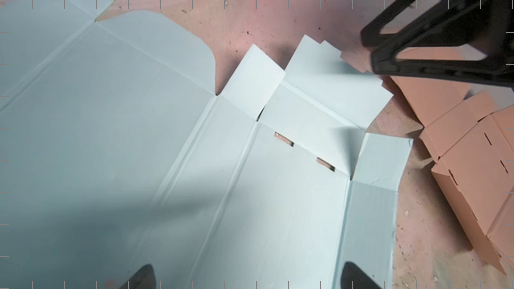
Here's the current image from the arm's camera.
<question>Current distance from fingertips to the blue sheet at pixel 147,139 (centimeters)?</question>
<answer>10.6</answer>
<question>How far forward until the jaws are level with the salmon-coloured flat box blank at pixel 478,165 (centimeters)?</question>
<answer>19.8</answer>
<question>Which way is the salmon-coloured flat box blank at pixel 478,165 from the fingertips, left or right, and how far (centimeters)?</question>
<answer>right by 33.4</answer>
